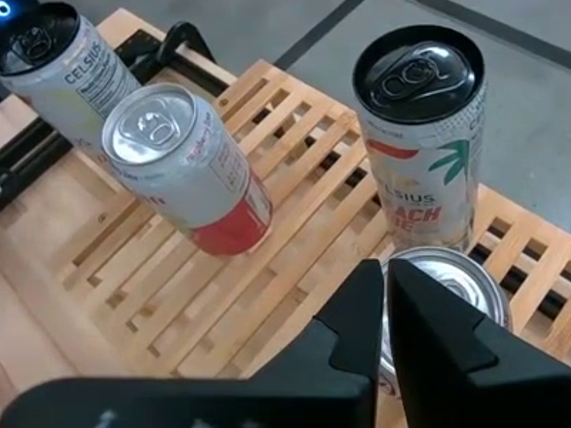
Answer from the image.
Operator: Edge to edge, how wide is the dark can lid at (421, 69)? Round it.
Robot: 5 centimeters.
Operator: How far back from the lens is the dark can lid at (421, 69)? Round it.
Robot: 19 centimeters.
